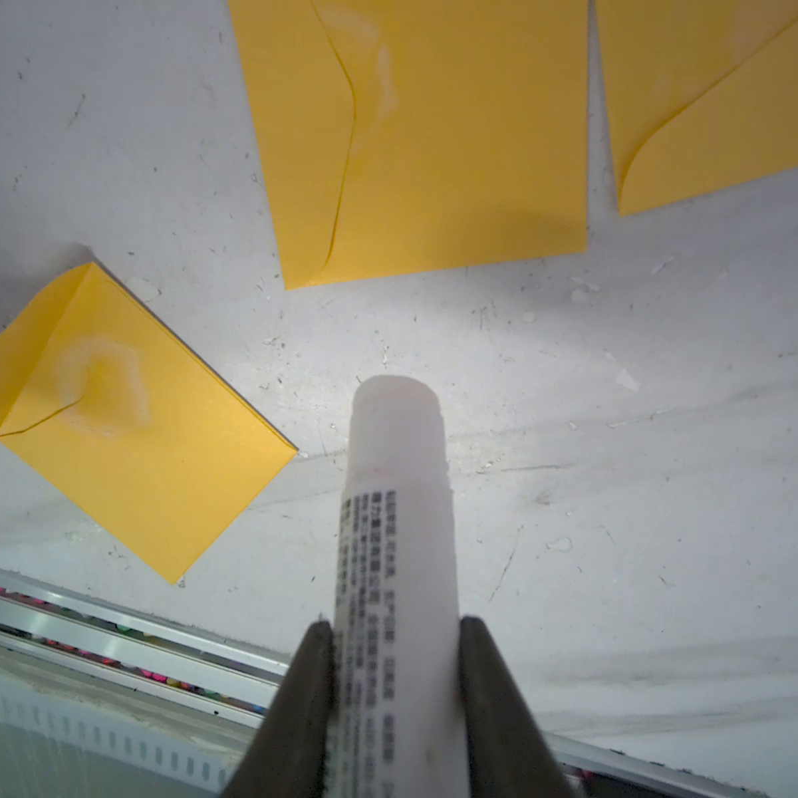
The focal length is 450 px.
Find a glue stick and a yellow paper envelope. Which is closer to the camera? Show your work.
Glue stick: at (397, 724), depth: about 7.0 cm
Yellow paper envelope: at (86, 389), depth: about 20.4 cm
Depths: 7.0 < 20.4
Closer: glue stick
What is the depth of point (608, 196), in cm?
14.9
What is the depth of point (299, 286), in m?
0.172
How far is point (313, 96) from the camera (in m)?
0.150
